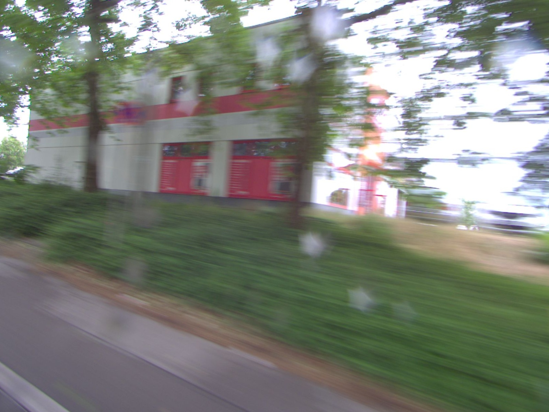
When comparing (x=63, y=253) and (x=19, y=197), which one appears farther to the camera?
(x=19, y=197)

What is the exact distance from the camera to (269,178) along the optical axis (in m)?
14.7

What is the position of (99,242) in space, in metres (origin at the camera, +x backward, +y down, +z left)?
(-5.84, 0.63, 3.12)

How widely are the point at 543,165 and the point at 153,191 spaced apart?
1606cm

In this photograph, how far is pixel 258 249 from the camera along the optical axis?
18.2ft

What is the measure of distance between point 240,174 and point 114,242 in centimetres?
1026

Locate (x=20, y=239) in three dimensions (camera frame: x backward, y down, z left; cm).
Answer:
(-699, 70, 551)

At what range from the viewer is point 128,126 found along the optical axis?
5.45 metres

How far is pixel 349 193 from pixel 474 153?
34.6ft

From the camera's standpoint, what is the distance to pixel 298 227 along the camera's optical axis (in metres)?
6.24

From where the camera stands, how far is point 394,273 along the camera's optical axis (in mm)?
5107

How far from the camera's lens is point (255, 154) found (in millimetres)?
15720

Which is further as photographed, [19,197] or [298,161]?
[19,197]

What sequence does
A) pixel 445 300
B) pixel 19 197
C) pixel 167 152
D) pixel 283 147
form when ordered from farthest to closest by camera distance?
pixel 167 152 > pixel 283 147 > pixel 19 197 > pixel 445 300

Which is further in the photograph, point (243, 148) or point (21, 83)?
point (243, 148)

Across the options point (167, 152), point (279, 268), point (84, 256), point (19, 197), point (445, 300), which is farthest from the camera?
point (167, 152)

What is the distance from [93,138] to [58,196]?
212 centimetres

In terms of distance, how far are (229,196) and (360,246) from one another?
9.95 m

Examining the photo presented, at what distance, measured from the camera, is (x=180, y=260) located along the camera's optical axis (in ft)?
16.5

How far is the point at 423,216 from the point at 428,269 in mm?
6783

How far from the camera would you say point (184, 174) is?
55.8 feet

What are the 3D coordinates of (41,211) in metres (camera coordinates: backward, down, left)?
(-7.49, 0.12, 5.36)

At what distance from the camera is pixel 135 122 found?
546 centimetres
